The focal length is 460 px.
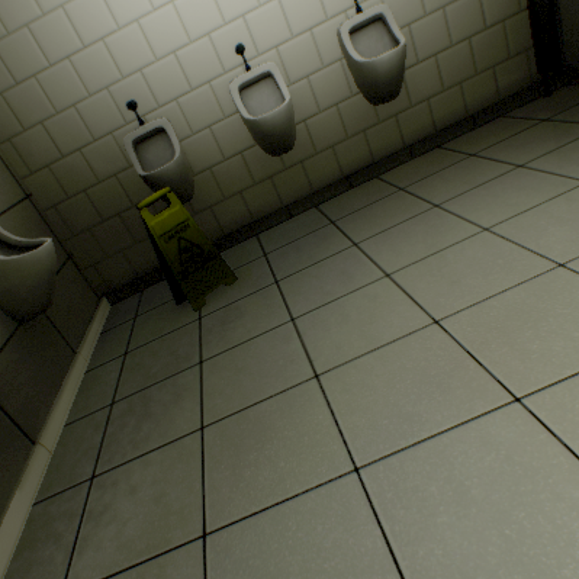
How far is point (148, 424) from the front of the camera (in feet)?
6.49

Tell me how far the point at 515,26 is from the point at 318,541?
11.9 feet

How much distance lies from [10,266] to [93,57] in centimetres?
161

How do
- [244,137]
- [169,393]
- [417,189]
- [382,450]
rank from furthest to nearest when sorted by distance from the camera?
[244,137]
[417,189]
[169,393]
[382,450]

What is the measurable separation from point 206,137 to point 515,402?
106 inches

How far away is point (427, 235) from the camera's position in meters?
2.46

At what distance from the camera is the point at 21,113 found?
9.88ft

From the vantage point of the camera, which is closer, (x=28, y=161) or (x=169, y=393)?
(x=169, y=393)

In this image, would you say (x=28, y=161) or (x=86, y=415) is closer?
(x=86, y=415)

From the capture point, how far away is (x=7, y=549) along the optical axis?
5.21 feet

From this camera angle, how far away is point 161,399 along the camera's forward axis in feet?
6.93

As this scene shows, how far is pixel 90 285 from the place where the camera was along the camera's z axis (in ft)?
11.3

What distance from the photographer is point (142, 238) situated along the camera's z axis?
3471mm

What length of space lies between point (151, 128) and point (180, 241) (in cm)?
90

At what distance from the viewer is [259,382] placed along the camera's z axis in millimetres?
1927

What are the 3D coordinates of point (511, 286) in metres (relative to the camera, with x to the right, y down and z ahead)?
(0.83, -0.01, 1.82)

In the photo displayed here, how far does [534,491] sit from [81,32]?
334 centimetres

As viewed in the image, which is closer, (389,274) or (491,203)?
(389,274)

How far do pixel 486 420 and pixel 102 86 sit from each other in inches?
118

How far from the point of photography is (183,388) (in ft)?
6.96

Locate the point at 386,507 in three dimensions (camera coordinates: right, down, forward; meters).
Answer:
(0.25, 0.58, 1.22)

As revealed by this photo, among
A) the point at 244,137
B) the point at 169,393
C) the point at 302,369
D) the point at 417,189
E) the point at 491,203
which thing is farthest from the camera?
the point at 244,137

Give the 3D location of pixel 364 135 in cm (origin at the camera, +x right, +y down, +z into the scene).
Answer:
(54, -112, 350)
